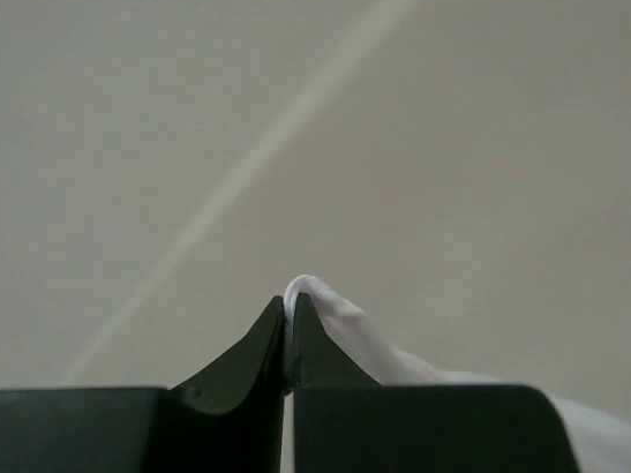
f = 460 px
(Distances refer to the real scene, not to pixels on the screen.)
- Q: distance between the point at (38, 302) and the point at (155, 5)? No need to be exact.
- 18 inches.
- Which is the more distant of the point at (373, 4) and the point at (541, 242)?
- The point at (541, 242).
- What's the camera depth reading for the point at (316, 47)? No need to be exact.
- 13 inches.
- what is distance of the point at (38, 302) to the camera
No need to be exact.
- 24 inches.
- how far away is the point at (155, 5) from the camera in this shot
No need to be exact.
- 14 inches.
